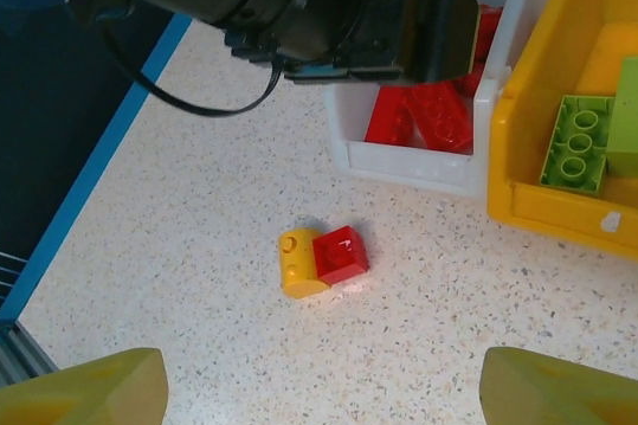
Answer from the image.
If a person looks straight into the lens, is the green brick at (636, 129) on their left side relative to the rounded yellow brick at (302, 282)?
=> yes
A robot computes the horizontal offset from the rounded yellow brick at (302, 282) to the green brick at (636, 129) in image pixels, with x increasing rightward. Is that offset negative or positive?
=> positive
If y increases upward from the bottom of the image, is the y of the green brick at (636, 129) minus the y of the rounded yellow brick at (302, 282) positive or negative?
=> positive
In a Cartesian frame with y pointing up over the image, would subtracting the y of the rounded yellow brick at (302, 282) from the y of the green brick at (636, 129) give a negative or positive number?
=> positive
